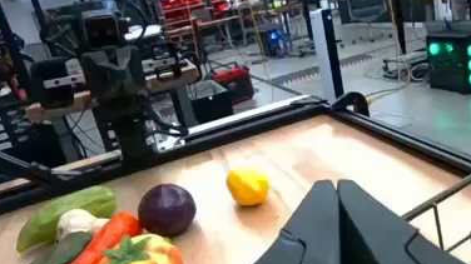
Query: Straight-line distance from the fingertips of the gripper to the yellow lemon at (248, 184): greater than 790 mm?
Result: No.
Query: For the yellow lemon, the stationary target, which direction must the dark purple round fruit at (168, 209) be moved horizontally in the image?
Result: Right.
Query: Is advancing the gripper 200 mm enough to take its fingertips past the dark purple round fruit at (168, 209)?
Result: No.
